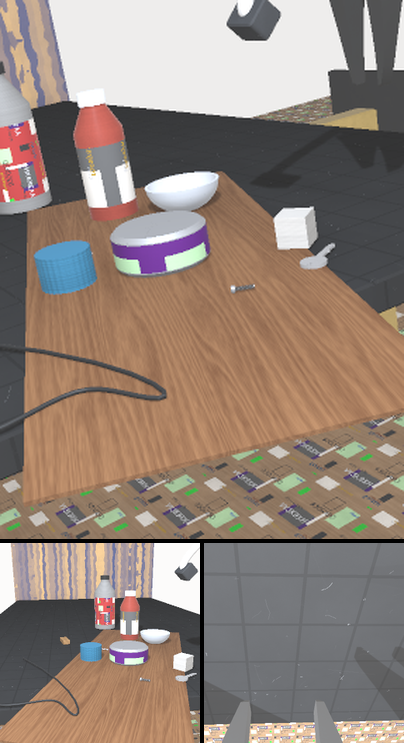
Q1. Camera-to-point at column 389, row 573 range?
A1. 21.9 cm

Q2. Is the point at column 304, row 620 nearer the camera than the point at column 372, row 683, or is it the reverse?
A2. the point at column 304, row 620

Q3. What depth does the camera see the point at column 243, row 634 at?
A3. 25.2 cm

